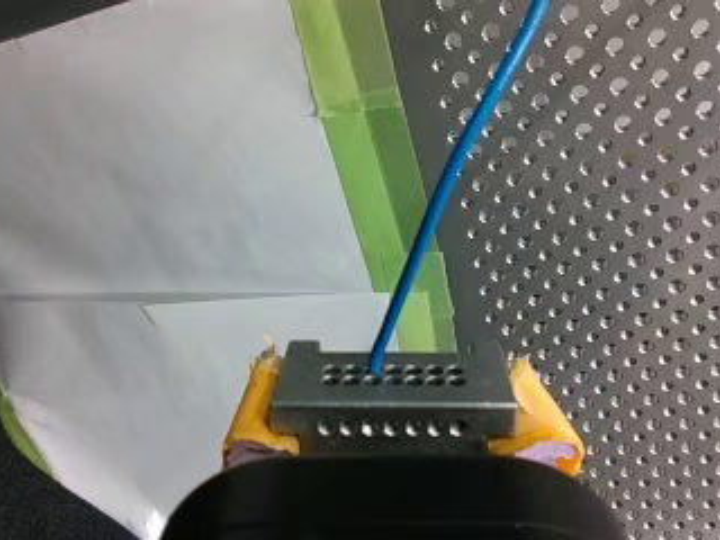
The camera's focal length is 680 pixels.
- Tell me how far into the scene the point at column 86, row 277 sits, measured from the camera.
- 522 mm.
- camera to the point at column 399, row 217 distance pls
- 417 mm.
- what is distance of the point at column 424, row 102 to the camera
- 381 mm.
- Depth to the point at column 698, row 66, please.
- 339 mm.
- For the log: distance between the point at column 640, row 253 and the point at column 424, row 102?
- 152 mm.
- The point at column 640, row 253 is it farther from camera than the point at column 10, row 374? (yes/no)
- No.
